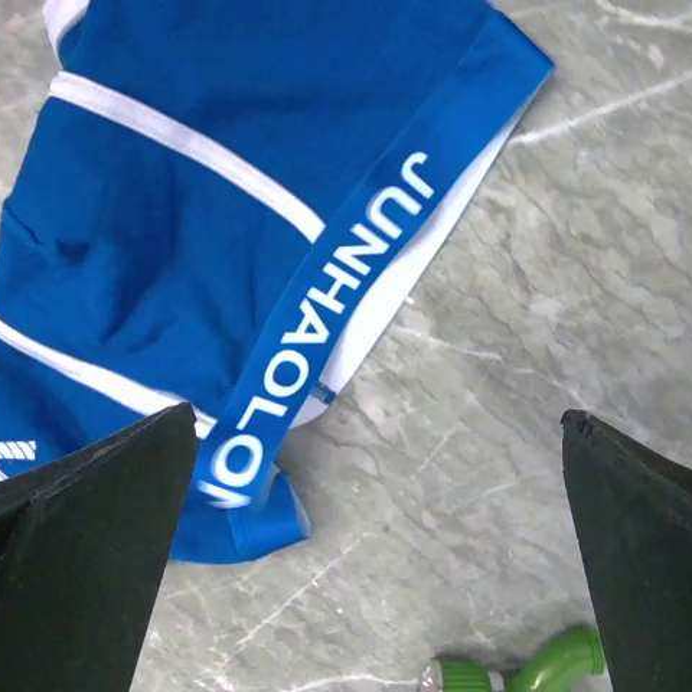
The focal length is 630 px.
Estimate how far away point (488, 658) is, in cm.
29.9
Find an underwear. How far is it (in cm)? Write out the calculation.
Location: (270, 137)
Opposite edges: (2, 210), (406, 296)
Size in pixels = √((406 - 2)² + (296 - 210)²) = 413 px
Actual size ≈ 15.4 cm
Distance = focal length × actual size / size in pixels = 630 × 15.4 / 413 = 23.5 cm
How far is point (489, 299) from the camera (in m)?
0.265
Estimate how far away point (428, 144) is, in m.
0.244
